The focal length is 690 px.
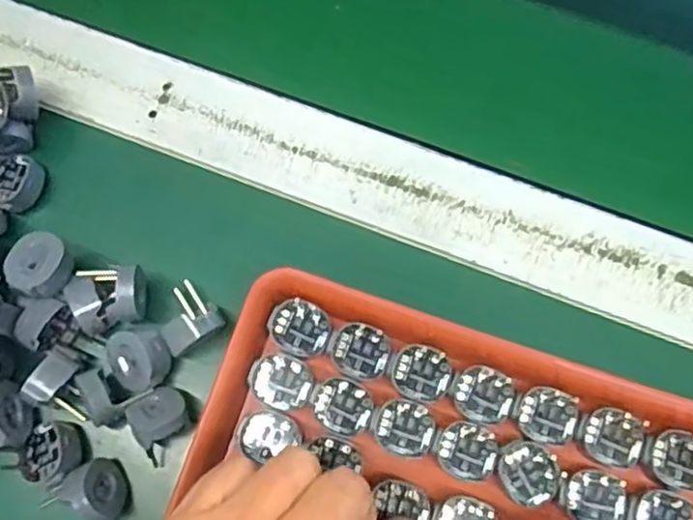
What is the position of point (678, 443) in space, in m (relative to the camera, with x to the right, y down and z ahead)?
(0.147, 0.082, 0.314)

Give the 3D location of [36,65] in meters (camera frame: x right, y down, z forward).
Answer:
(-0.165, -0.103, 0.363)

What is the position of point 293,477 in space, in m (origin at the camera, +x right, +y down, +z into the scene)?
(-0.020, 0.080, 0.254)

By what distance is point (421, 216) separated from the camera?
1.156 ft

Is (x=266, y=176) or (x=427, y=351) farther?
(x=266, y=176)

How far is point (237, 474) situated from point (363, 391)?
0.077 metres

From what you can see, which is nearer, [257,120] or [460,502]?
[460,502]

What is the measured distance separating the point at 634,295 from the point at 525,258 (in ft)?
0.181

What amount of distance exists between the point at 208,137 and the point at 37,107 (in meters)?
0.084

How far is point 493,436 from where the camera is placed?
0.315 metres

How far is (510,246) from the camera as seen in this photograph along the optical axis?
0.349m

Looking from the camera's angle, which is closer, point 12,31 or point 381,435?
point 381,435

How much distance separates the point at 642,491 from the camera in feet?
1.011

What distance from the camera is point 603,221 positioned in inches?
13.88

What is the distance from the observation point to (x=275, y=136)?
0.360 metres

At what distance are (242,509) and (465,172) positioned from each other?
200 millimetres

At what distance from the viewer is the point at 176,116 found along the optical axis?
0.363 meters

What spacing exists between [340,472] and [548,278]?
15.2cm

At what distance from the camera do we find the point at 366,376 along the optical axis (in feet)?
1.046

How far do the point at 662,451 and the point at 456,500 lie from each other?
94 millimetres

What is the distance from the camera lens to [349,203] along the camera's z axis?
353 millimetres
